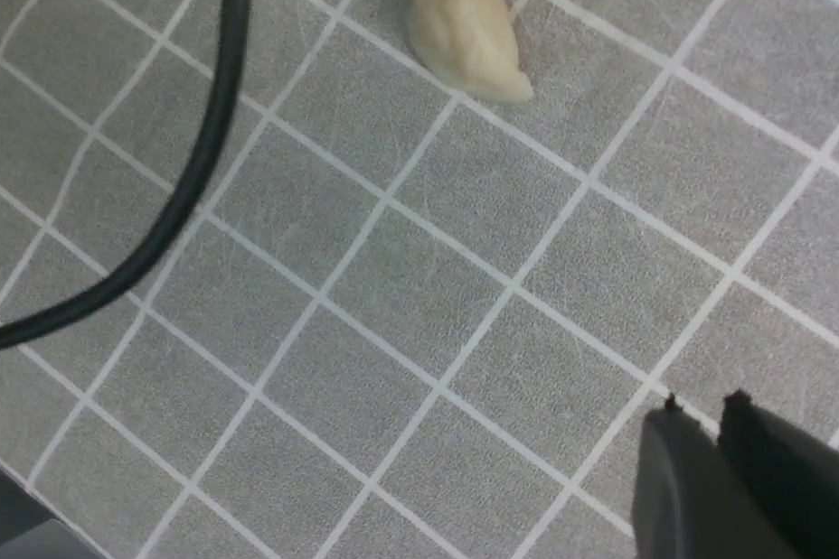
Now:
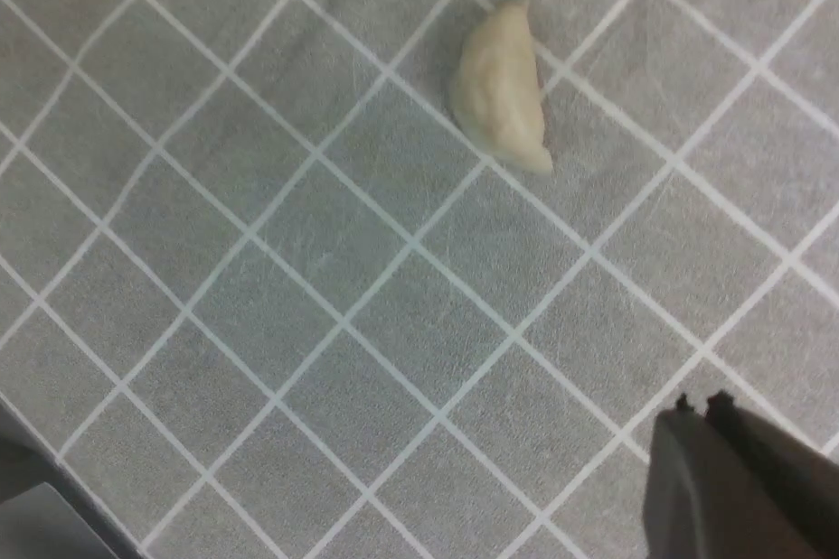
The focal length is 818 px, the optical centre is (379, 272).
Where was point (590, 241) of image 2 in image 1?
[586, 169]
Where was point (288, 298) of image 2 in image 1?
[257, 279]
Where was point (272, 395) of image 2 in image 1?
[251, 388]
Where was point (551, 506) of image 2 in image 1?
[579, 472]
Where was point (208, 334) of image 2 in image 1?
[172, 330]
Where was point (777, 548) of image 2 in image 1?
on the gripper
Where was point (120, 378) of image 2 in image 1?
[83, 391]
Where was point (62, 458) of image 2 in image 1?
[32, 486]
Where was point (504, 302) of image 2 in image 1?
[496, 251]
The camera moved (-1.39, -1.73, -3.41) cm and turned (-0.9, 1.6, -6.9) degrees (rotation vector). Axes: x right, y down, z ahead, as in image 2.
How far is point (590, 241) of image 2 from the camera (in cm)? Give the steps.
Match in image 1: (586, 169)
Lens distortion: small
Without the rotation = (586, 169) rotated by (0.9, -1.6, 6.9) degrees = (574, 181)
Shift in y = 181 - 241 = -60 px
Pixels from centre = 181 - 272 = -91 px
Depth = (focal length * move down - pixels from centre * move ahead) / shift = (818 * (-1.73) - (-91) * (-3.41)) / (-60) = (-1415.14 - 310.31) / (-60) = -1725.45 / (-60) = 28.8 cm
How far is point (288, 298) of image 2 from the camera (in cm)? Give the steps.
Match in image 1: (257, 279)
Lens distortion: small
Without the rotation = (257, 279) rotated by (0.9, -1.6, 6.9) degrees = (234, 250)
Shift in x = 234 - 288 = -54 px
Pixels from centre = 234 - 379 = -145 px
Depth = (focal length * move right - pixels from centre * move ahead) / shift = (818 * (-1.39) - (-145) * (-3.41)) / (-54) = (-1137.02 - 494.45) / (-54) = -1631.47 / (-54) = 30.2 cm
